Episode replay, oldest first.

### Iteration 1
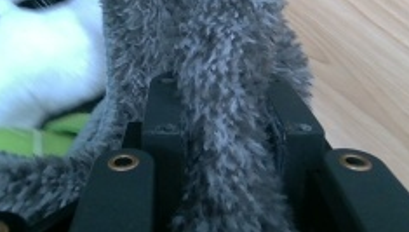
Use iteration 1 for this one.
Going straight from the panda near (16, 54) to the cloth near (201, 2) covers 9.7 cm.

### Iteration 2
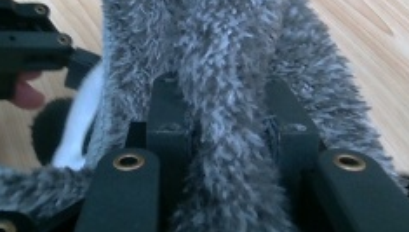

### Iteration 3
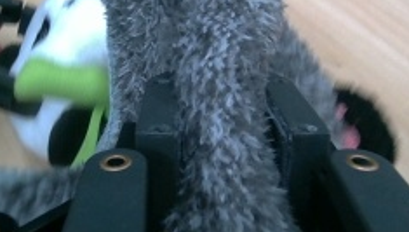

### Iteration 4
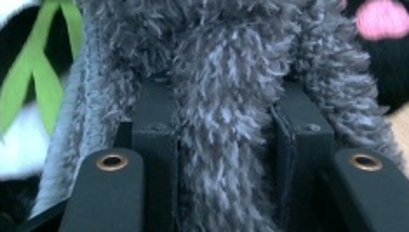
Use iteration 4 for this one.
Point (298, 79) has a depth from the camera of 9.2 cm.
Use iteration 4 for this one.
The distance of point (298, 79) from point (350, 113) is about 1.4 cm.

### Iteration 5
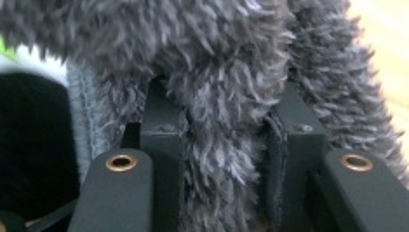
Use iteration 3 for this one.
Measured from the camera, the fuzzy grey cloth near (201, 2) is 9.9 cm away.
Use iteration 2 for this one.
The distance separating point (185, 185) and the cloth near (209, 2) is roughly 4.7 cm.
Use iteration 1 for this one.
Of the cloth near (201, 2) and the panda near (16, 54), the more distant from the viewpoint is the panda.
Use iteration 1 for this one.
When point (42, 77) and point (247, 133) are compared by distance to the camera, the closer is point (247, 133).
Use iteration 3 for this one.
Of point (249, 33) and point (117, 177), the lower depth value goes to point (117, 177).
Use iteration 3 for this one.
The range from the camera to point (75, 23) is 19.8 cm.
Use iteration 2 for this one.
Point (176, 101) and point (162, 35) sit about 2.9 cm from each other.
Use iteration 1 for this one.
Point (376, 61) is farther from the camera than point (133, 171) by 19.1 cm.
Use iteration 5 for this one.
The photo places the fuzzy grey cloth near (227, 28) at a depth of 7.8 cm.
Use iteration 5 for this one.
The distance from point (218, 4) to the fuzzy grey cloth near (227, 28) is 0.5 cm.
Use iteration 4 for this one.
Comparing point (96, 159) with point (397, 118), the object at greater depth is point (397, 118).
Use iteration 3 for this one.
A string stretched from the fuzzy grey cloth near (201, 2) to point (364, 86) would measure 23.0 cm.
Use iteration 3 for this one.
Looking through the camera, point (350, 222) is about 6.4 cm away.
